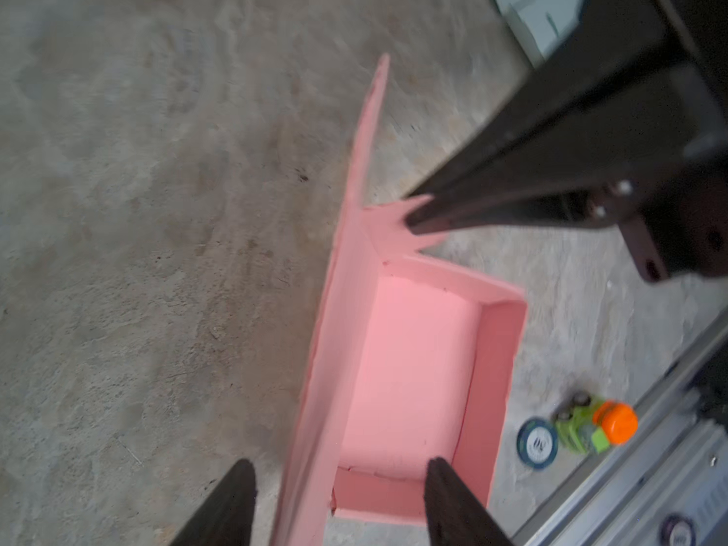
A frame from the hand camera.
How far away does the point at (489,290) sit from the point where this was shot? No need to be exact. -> Around 10 inches.
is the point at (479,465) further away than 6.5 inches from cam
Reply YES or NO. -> YES.
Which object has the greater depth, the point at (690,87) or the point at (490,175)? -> The point at (490,175).
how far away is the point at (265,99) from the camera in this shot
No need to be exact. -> Around 10 inches.
